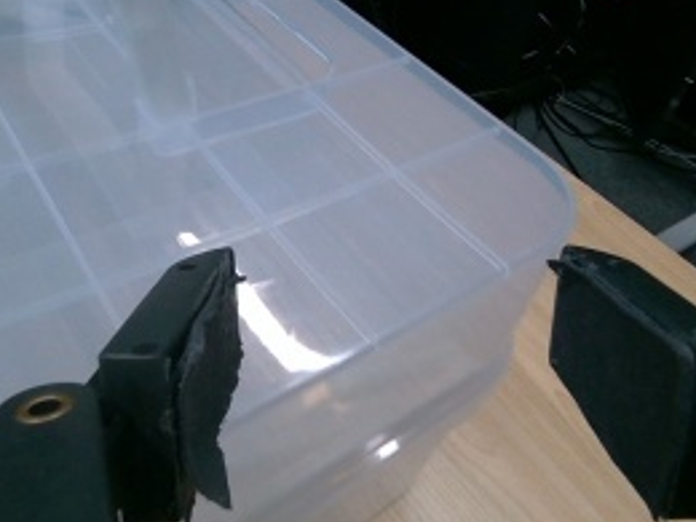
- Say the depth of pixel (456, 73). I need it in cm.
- about 178.8 cm
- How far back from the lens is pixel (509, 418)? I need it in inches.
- about 12.7 in
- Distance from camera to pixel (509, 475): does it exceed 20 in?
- no
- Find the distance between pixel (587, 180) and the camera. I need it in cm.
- about 162.4 cm
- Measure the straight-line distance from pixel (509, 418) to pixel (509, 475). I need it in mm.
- about 32 mm
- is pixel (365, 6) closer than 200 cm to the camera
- yes
